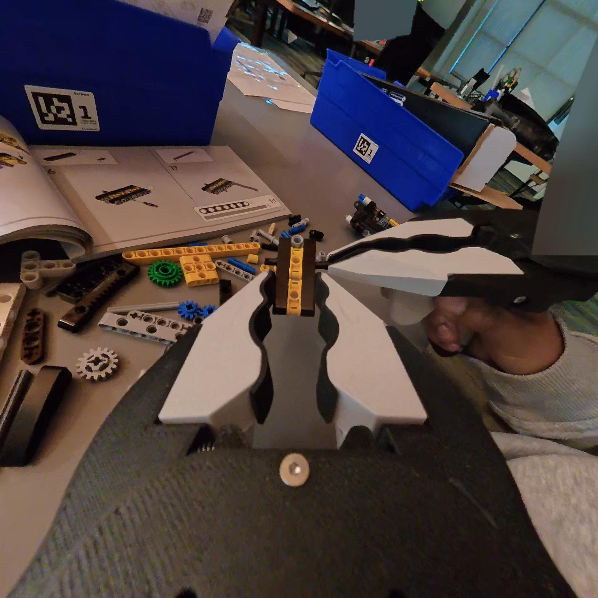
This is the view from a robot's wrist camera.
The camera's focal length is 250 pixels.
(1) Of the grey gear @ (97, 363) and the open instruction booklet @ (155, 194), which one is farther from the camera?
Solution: I'd go with the open instruction booklet.
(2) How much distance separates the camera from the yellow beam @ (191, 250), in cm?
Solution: Estimated at 19.6 cm.
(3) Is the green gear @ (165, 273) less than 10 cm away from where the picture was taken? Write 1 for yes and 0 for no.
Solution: 0
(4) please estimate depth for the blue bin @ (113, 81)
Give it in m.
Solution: Around 0.197 m.
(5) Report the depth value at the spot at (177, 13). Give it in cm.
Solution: Its depth is about 19.2 cm.
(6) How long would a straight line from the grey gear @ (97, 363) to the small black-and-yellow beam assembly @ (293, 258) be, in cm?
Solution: About 12.0 cm.
